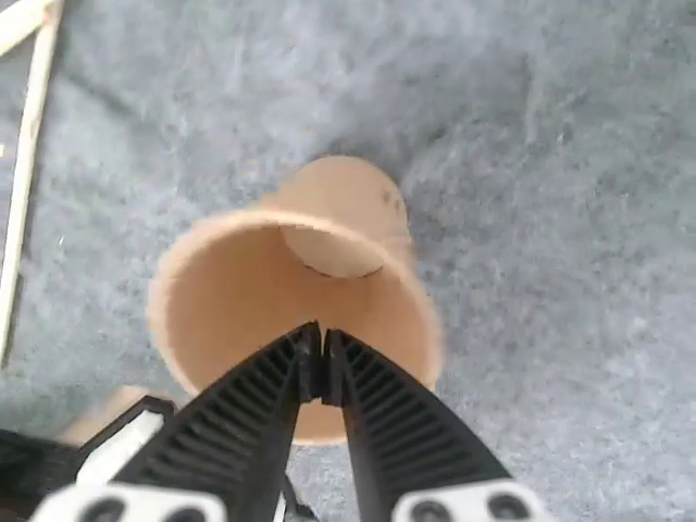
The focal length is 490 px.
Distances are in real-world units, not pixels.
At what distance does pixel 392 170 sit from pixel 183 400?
0.526ft

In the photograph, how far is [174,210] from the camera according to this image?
210mm

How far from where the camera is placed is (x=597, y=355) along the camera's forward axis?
231 millimetres

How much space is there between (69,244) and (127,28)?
9.6cm

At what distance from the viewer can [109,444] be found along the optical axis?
0.249 m

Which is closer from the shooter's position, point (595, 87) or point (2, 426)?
point (595, 87)

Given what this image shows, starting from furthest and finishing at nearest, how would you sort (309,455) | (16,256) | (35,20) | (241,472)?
1. (309,455)
2. (16,256)
3. (35,20)
4. (241,472)

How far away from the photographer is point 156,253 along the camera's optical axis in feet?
0.718

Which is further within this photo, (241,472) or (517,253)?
(517,253)

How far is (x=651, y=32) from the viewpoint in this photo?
17.4cm

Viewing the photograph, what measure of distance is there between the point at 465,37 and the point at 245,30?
8.1cm

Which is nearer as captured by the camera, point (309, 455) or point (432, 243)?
point (432, 243)

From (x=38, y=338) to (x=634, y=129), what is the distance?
0.926 ft

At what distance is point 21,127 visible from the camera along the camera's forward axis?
19.9cm

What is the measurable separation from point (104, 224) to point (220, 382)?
0.141 meters

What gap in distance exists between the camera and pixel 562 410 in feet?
0.805

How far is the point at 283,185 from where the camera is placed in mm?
200

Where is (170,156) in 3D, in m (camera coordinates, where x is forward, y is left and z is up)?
(0.201, 0.077, 0.043)

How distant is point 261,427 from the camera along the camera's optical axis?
0.094 metres

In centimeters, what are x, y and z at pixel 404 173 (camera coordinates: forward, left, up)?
(19.9, -1.9, 3.6)

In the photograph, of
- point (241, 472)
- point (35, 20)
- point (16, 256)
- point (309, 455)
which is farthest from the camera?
point (309, 455)

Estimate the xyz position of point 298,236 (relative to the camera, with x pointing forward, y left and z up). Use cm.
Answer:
(21.3, 2.6, 1.1)

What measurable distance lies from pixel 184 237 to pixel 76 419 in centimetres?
13.0
